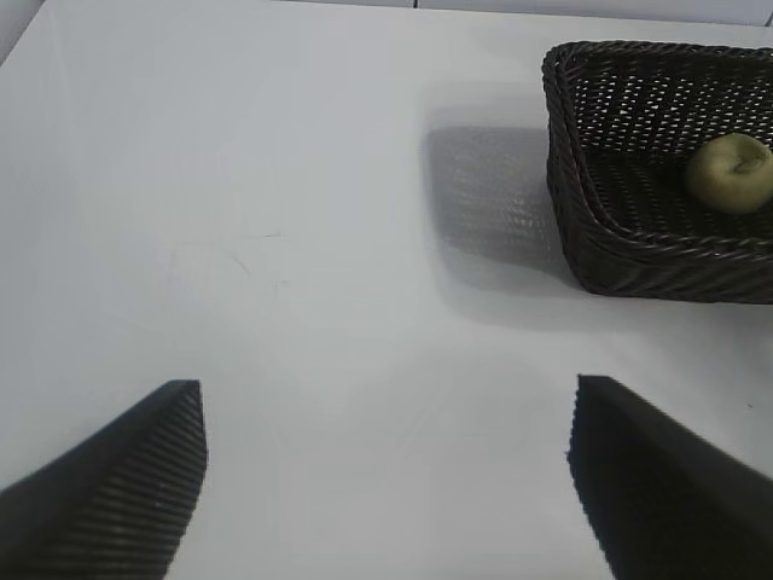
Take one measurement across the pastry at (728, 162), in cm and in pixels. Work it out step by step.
Physical size ~ 6.0 cm
Edges: (728, 134), (728, 213)
Size in the image = 213 - 134 = 79 px
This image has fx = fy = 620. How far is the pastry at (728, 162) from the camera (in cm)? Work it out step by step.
Depth = focal length * physical size / size in the image = 620 * 6.0 / 79 = 47.1 cm
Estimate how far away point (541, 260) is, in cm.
43.5
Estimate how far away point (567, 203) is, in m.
0.412
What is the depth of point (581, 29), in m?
0.631
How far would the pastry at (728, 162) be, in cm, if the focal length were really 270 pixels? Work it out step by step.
Depth = focal length * physical size / size in the image = 270 * 6.0 / 79 = 20.5 cm
